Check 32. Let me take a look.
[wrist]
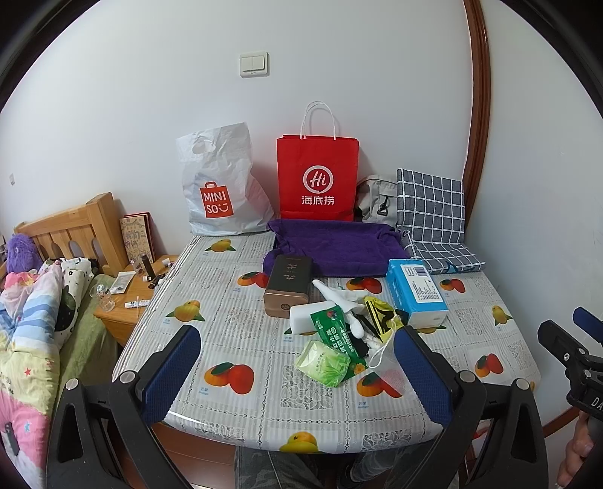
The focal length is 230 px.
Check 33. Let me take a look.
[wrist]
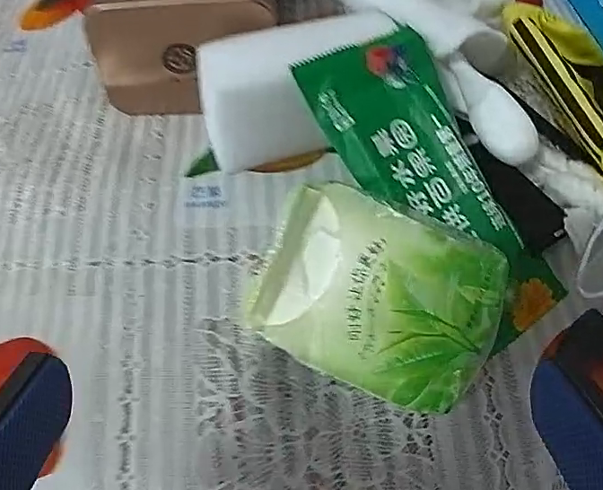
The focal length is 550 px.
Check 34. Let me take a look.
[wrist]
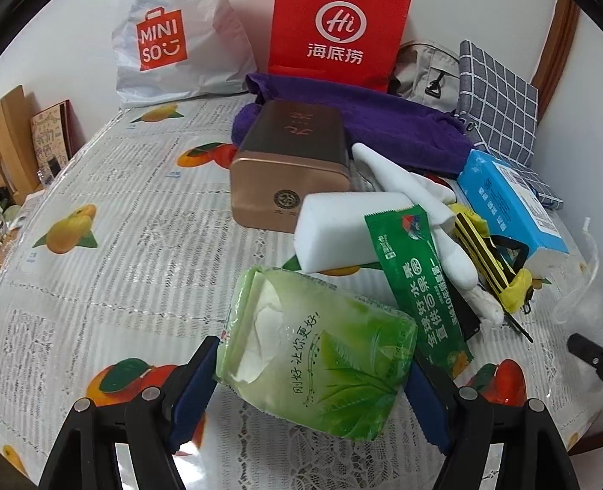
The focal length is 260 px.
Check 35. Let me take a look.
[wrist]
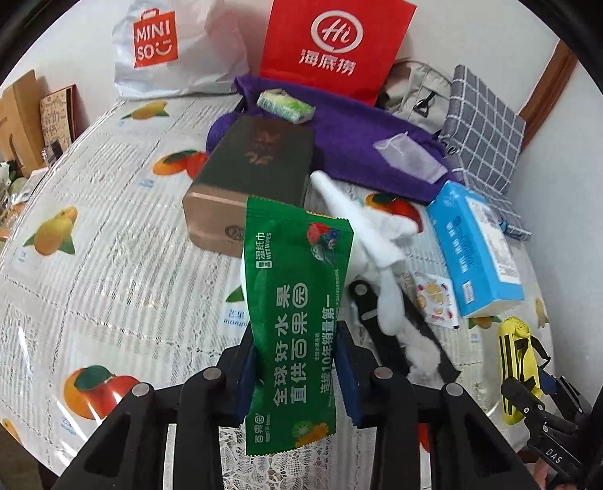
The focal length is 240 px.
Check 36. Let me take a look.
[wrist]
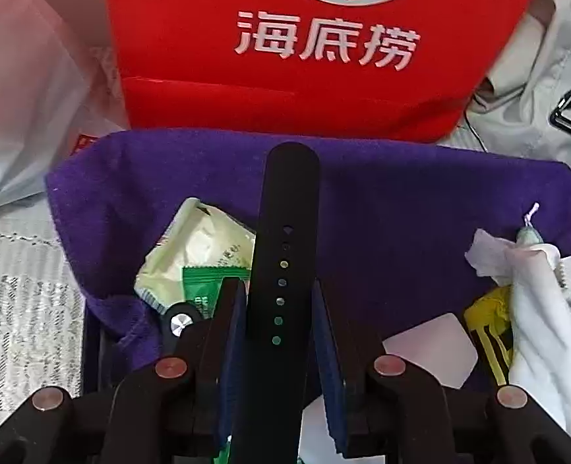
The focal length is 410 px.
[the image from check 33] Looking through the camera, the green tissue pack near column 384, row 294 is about 16.4 cm away.
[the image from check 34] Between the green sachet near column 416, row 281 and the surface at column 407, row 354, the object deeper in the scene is the green sachet near column 416, row 281.
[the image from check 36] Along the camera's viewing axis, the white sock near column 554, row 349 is 16.2 cm out.
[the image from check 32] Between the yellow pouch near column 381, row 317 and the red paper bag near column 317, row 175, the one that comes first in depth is the yellow pouch.
